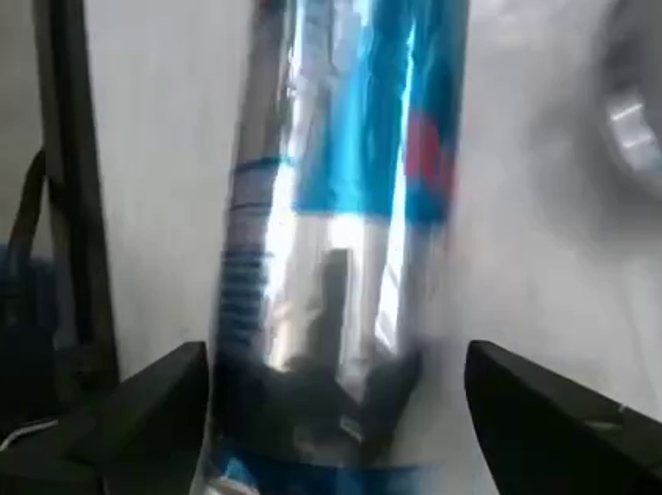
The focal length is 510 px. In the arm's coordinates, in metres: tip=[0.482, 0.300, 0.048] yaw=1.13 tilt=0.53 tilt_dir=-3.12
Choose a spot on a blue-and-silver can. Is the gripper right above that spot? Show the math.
Blue-and-silver can: pixel (336, 235)
Spot straight below the gripper: (344, 367)
Gap right in the picture ≈ 0.002 m
Gap up in the picture ≈ 0.023 m
Picture right, in the arm's axes = (cos(yaw), sin(yaw)) = (cos(1.13), sin(1.13)) = (0.427, 0.904)
Picture up, in the arm's axes = (-sin(yaw), cos(yaw)) = (-0.904, 0.427)
Move = gap right × picture right + gap up × picture up = 0.002 × (0.427, 0.904) + 0.023 × (-0.904, 0.427) = (-0.020, 0.012) m
Target = tip + move = (0.482, 0.300) + (-0.020, 0.012) = (0.462, 0.312) m
Length of the move = √((-0.020)² + 0.012²) = 0.023 m
Lined up (within 0.02 m)? 0.023 ≥ 0.02, so no
